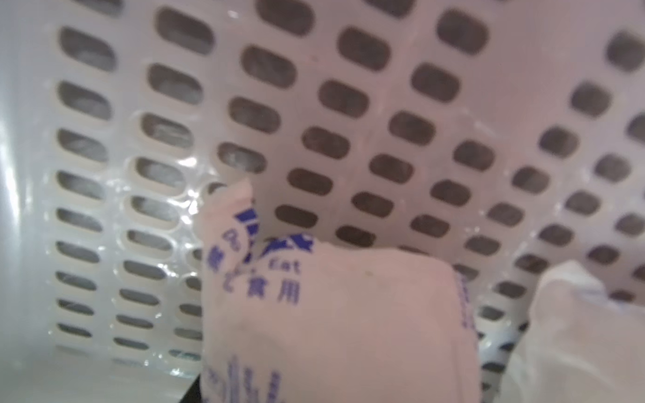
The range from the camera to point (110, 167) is 7.2 cm.
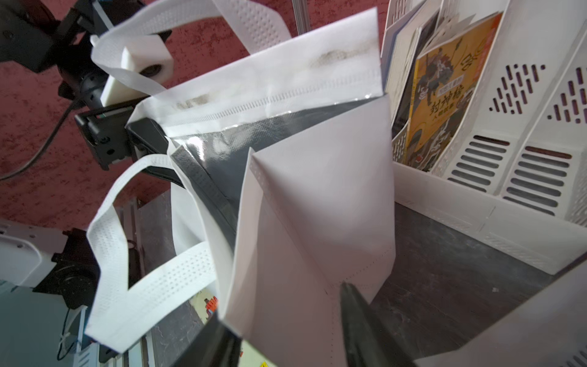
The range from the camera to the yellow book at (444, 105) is 33.1 cm.
